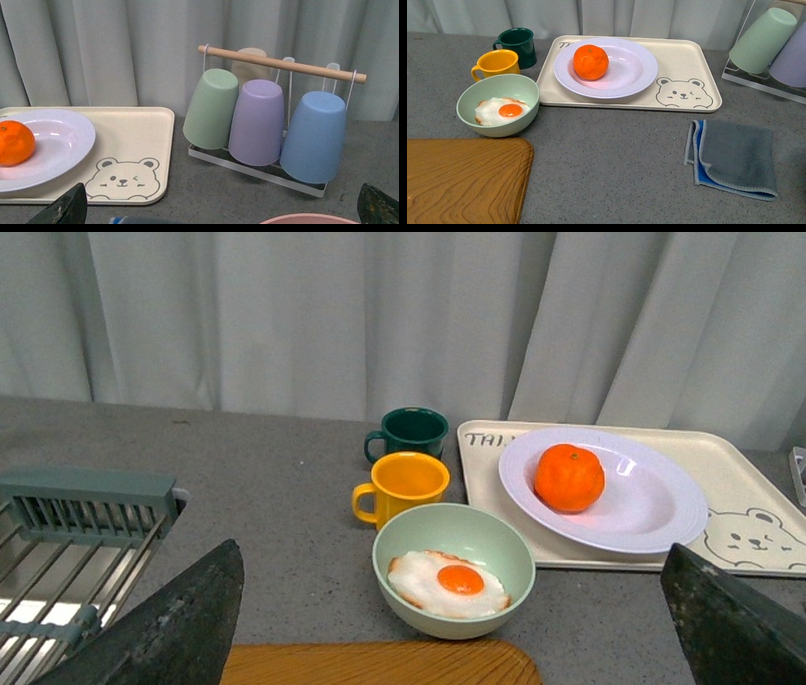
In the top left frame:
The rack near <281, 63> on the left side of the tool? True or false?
False.
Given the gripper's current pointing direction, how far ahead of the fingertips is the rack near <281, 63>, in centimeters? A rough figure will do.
39 centimetres.
